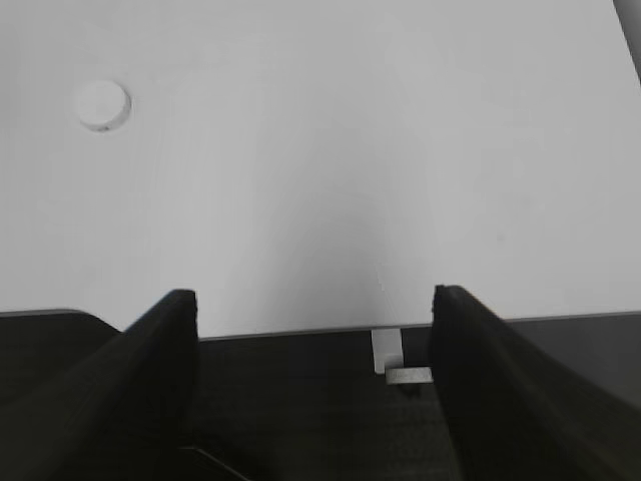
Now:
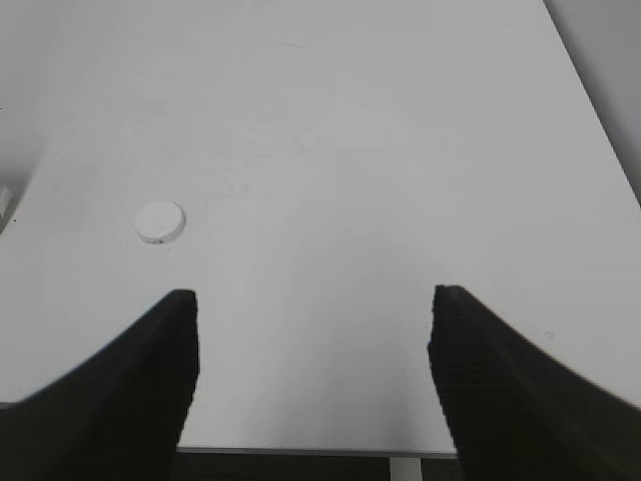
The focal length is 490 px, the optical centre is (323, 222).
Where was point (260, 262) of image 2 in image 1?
[222, 145]
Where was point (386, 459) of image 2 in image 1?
[367, 331]
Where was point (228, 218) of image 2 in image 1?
[180, 97]
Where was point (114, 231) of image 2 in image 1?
[52, 121]
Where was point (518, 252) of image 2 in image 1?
[500, 113]
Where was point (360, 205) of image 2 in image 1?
[327, 71]
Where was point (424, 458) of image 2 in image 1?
[403, 328]
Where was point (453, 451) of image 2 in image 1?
[430, 320]
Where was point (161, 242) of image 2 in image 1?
[106, 128]
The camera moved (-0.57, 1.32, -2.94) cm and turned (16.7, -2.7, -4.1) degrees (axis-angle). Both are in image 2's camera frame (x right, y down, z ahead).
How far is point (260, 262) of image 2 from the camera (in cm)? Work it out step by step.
In image 1: (222, 145)
Lens distortion: small
Without the rotation = (222, 145) rotated by (-16.7, 2.7, 4.1) degrees = (247, 283)
Parallax in y = 283 − 262 = 21 px
Pixels from centre = 283 − 222 = 61 px
Depth = (focal length × move down − pixels from centre × move ahead) ÷ parallax = (490 × 1.32 − 61 × (-2.94)) ÷ 21 = (646.8 − (-179.34)) ÷ 21 = 826.14 ÷ 21 = 39.3 cm
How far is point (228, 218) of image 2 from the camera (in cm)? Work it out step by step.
In image 1: (180, 97)
Lens distortion: small
Without the rotation = (180, 97) rotated by (-16.7, 2.7, 4.1) degrees = (213, 234)
Parallax in y = 234 − 218 = 16 px
Pixels from centre = 234 − 222 = 12 px
Depth = (focal length × move down − pixels from centre × move ahead) ÷ parallax = (490 × 1.32 − 12 × (-2.94)) ÷ 16 = (646.8 − (-35.28)) ÷ 16 = 682.08 ÷ 16 = 42.6 cm
